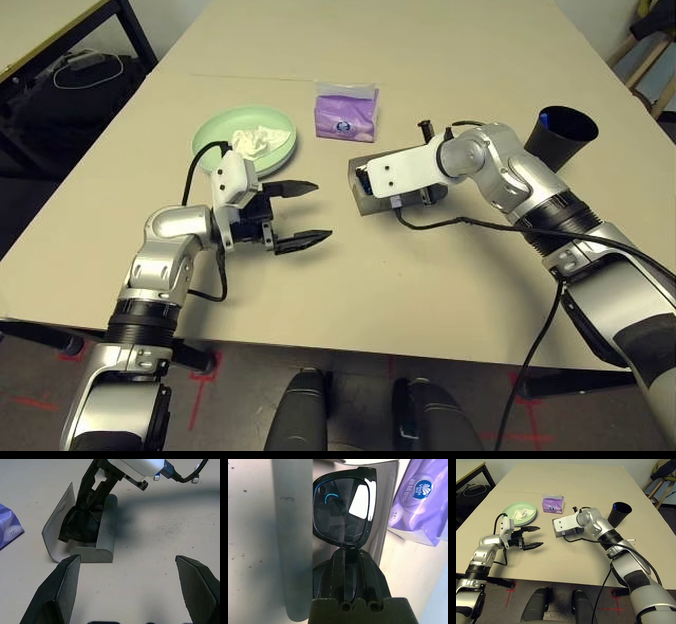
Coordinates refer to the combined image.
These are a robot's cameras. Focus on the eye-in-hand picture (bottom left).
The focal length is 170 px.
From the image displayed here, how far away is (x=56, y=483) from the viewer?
0.450 meters

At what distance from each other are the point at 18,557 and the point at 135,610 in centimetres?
18.4

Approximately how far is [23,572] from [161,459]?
0.687 ft

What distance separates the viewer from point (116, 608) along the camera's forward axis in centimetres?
17.0

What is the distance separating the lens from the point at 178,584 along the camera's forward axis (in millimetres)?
182

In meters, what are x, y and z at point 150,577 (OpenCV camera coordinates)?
(0.047, 0.042, 0.194)

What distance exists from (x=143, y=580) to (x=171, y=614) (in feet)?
0.153

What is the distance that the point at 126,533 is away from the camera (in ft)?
0.858

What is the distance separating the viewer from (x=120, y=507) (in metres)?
0.323

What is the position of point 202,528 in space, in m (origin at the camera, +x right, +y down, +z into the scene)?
(0.139, -0.019, 0.249)

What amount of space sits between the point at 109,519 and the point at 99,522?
0.048 feet

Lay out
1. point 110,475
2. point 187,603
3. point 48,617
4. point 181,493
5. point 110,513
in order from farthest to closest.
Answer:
1. point 181,493
2. point 110,513
3. point 110,475
4. point 187,603
5. point 48,617

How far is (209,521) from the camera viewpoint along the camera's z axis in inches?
10.29

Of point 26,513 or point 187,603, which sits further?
point 26,513

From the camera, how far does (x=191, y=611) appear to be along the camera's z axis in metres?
0.093

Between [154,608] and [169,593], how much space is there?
2.4 centimetres

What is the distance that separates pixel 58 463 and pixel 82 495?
461mm

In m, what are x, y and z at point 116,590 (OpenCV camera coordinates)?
(0.007, 0.054, 0.186)

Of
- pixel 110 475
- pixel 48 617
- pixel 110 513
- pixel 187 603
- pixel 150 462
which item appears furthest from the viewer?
pixel 110 513

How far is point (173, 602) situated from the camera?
168 mm

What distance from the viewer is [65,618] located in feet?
0.275

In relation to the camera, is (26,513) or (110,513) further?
(26,513)

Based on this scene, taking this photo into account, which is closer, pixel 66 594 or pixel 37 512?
pixel 66 594
